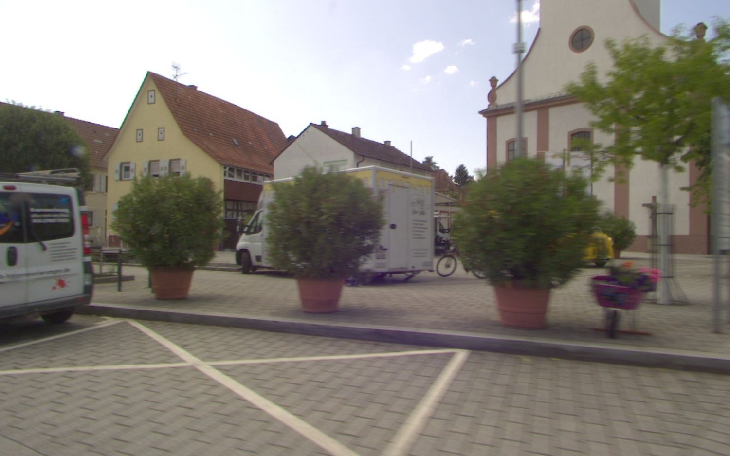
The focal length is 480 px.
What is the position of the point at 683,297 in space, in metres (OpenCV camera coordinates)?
(6.66, 1.40, 9.89)

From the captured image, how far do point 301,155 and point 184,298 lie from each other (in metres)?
24.4

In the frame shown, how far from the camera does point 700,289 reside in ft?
39.2

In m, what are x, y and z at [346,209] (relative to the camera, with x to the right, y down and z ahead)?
(-0.25, -0.25, 6.66)

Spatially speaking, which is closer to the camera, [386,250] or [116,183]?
[386,250]

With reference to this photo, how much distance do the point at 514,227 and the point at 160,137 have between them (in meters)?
35.0

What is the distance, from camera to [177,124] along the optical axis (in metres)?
35.0

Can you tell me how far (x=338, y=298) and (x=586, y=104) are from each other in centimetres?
640

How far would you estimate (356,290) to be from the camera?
34.9ft

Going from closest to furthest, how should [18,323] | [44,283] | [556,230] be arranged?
1. [556,230]
2. [44,283]
3. [18,323]

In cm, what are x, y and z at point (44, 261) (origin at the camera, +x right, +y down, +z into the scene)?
(-418, 42, 634)

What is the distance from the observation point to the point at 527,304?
18.8 ft

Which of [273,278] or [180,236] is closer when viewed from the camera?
[180,236]

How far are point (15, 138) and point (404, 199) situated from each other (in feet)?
31.1

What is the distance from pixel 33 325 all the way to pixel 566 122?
37008mm

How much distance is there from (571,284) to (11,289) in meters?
6.87

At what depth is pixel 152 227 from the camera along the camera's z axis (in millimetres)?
8304

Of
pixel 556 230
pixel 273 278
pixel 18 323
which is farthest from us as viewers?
pixel 273 278

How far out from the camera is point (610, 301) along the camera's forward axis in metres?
5.39

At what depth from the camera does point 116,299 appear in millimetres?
8337

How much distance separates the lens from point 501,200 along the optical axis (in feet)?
19.1

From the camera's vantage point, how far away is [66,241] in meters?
6.61

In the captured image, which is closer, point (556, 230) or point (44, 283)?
point (556, 230)
